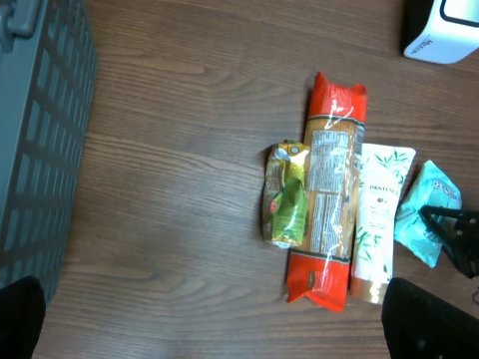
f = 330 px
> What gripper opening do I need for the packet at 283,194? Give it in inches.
2.1 inches
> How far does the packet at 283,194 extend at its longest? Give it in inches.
5.1 inches
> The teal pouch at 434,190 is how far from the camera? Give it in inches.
17.5 inches
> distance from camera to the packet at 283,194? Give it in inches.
15.6 inches
